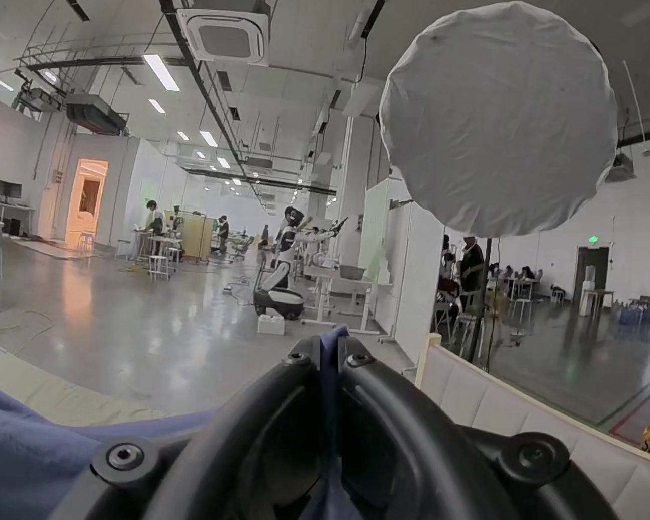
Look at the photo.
Question: What is the depth value of the surface at (466, 98), in inches? A rough figure will do. Number only.
Answer: 27

Question: So which is further, the surface at (504, 91) or the surface at (500, 186)?
Answer: surface at (500, 186)

Question: Say the depth of the surface at (218, 361). Give it in inches. A rough figure will do. Number only.
Answer: 94

